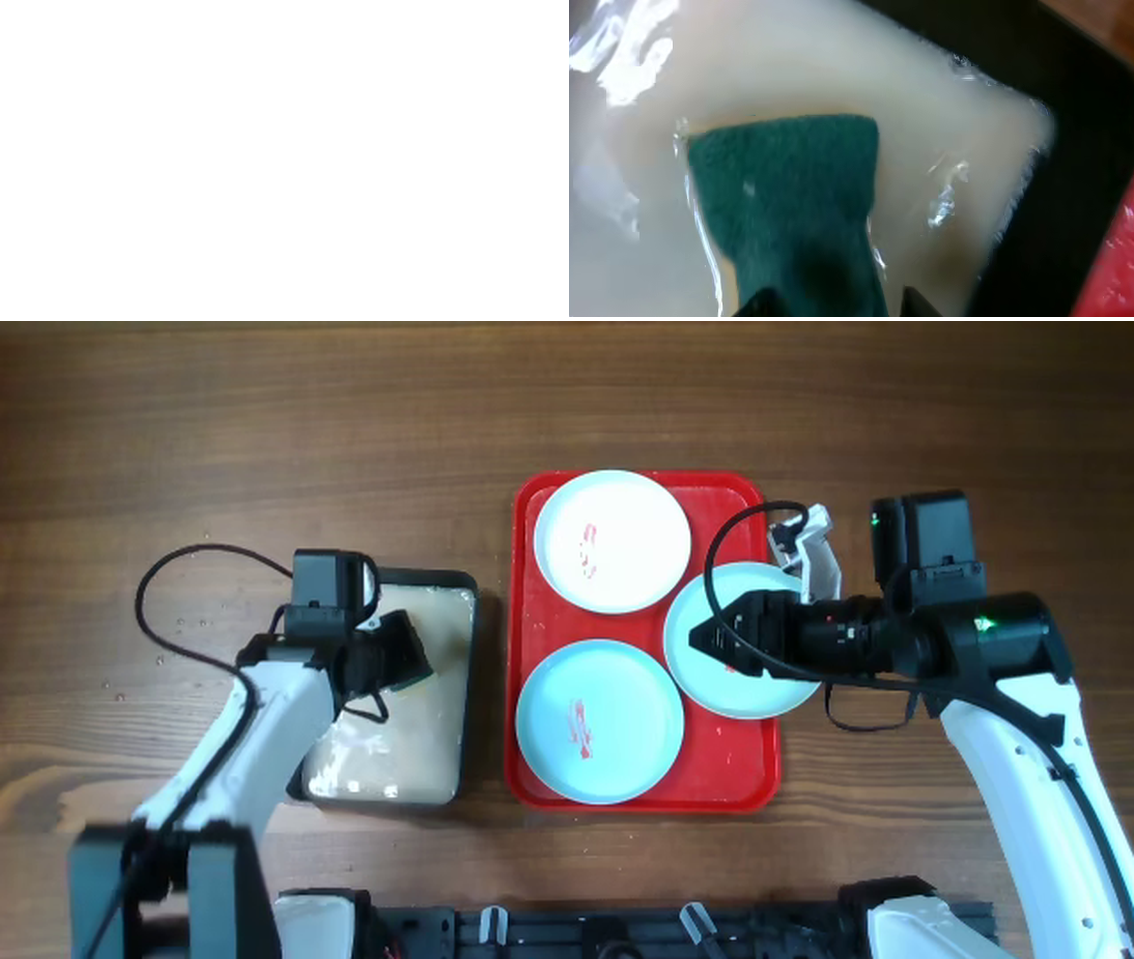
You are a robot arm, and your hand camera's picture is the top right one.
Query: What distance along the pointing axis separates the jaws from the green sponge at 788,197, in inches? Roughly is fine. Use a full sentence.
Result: Along the tool axis, the green sponge at 788,197 sits beyond the tool tip by 1 inch.
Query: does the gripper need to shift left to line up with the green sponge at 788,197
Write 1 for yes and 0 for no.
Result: 1
